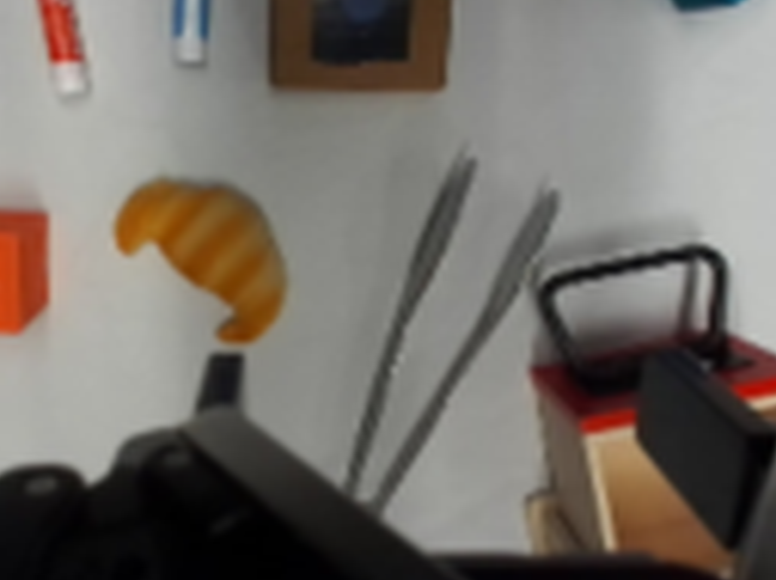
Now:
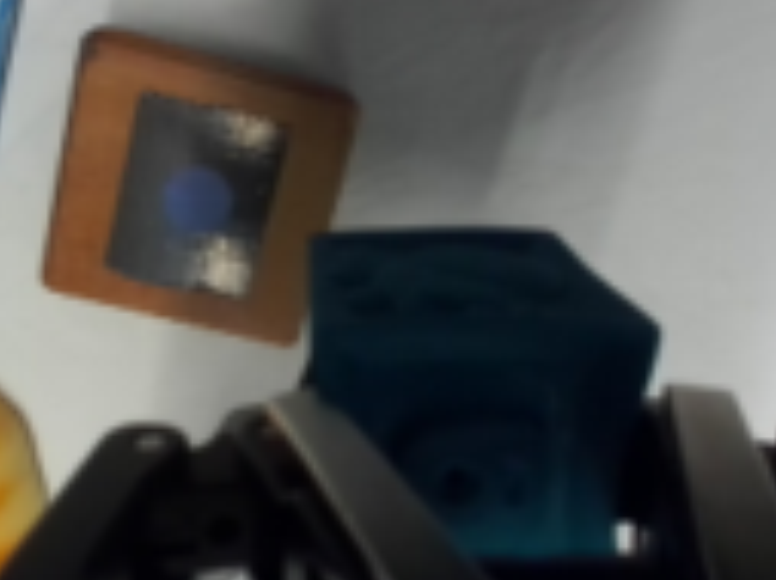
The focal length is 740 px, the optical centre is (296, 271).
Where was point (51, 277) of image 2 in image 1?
[277, 77]
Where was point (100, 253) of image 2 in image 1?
[308, 51]
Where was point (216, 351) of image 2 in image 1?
[383, 129]
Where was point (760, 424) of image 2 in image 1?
out of view
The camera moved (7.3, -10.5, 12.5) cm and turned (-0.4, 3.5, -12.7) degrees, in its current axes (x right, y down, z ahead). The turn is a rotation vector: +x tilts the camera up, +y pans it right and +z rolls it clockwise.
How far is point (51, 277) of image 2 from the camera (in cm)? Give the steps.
In image 1: (277, 77)
Lens distortion: small
With the camera's turn undone = (277, 77) rotated by (0.4, -3.5, 12.7) degrees = (276, 67)
Shift in x = 276 - 51 = 225 px
Pixels from centre = 276 - 296 = -20 px
Depth = (focal length * move right - pixels from centre * move ahead) / shift = (740 * 7.3 - (-20) * 12.5) / 225 = (5402 - (-250)) / 225 = 5652 / 225 = 25.1 cm
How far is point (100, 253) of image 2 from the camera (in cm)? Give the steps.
In image 1: (308, 51)
Lens distortion: small
With the camera's turn undone = (308, 51) rotated by (0.4, -3.5, 12.7) degrees = (312, 49)
Shift in x = 312 - 100 = 212 px
Pixels from centre = 312 - 296 = 16 px
Depth = (focal length * move right - pixels from centre * move ahead) / shift = (740 * 7.3 - 16 * 12.5) / 212 = (5402 - 200) / 212 = 5202 / 212 = 24.5 cm
